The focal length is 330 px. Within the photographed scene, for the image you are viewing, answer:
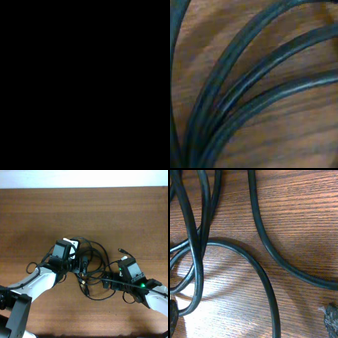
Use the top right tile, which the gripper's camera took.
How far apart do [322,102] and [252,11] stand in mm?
48

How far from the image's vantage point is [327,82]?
131mm

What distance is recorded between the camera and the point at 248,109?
0.121 metres

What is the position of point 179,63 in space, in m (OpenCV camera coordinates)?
(-0.028, -0.007, 0.126)

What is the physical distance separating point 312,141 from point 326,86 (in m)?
0.024

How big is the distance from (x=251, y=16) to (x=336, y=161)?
70mm

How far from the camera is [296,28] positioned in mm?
139

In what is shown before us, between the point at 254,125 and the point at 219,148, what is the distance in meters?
0.018

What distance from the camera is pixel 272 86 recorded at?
0.435 ft

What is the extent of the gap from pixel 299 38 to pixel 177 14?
4.6 cm

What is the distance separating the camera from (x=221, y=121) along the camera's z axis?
0.120 meters

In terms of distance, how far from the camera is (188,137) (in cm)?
11.6

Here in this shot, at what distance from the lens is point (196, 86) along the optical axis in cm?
12.6

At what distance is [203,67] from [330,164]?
65 mm

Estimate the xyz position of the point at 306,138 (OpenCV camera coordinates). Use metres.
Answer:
(0.022, 0.022, 0.132)

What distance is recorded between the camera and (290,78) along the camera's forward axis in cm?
13.5

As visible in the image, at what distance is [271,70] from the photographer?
0.421 feet

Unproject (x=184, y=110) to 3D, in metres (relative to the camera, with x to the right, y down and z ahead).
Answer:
(-0.025, 0.010, 0.123)
